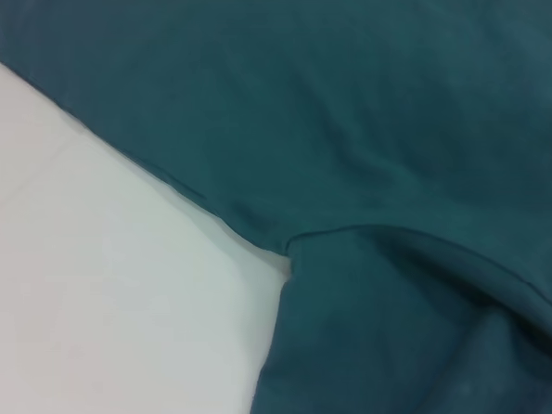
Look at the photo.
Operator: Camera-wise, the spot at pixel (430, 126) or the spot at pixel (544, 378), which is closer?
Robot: The spot at pixel (544, 378).
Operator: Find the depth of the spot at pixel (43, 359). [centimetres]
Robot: 26.2 centimetres.
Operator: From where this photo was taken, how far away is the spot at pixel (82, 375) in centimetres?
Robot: 25.3 centimetres.
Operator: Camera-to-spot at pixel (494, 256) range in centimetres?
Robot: 22.2 centimetres.
